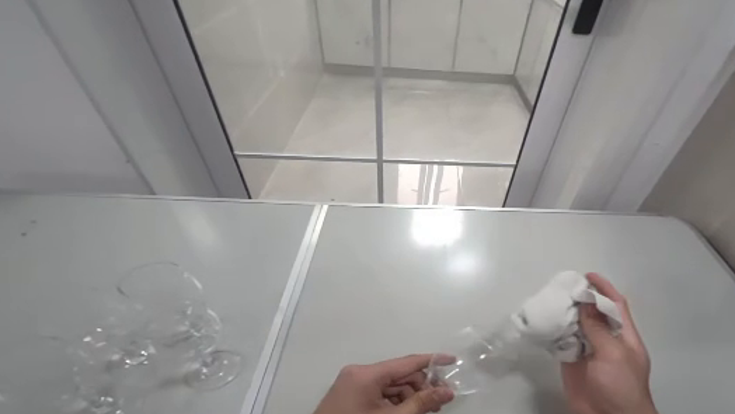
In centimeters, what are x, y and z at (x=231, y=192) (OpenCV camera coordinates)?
(-32.0, -4.4, 116.0)

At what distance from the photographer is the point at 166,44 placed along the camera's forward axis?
87.4 centimetres

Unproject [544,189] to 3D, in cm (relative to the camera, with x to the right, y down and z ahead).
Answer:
(45.2, -6.1, 104.9)

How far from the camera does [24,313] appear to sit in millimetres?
526

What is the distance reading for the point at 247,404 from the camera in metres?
0.435

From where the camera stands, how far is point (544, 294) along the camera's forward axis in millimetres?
368

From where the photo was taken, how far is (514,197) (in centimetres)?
111.6

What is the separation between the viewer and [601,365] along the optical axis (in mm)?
314

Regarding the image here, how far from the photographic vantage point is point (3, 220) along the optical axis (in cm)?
68.4

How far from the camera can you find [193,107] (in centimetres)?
96.7

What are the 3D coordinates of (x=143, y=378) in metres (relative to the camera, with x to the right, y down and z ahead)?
(-0.219, 0.229, 0.473)

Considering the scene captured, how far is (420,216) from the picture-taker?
300.8cm
